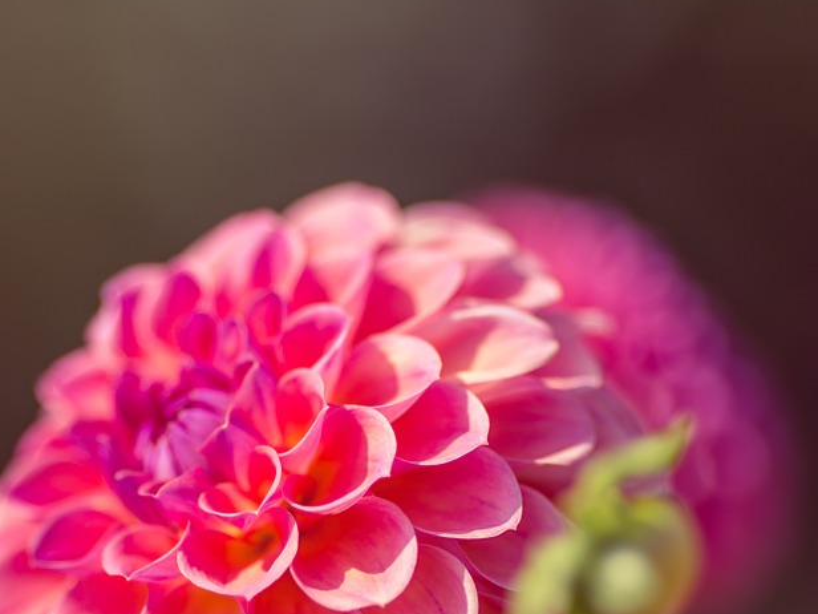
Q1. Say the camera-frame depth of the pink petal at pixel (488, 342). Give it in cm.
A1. 23.6

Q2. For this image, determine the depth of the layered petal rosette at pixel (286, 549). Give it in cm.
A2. 22.4

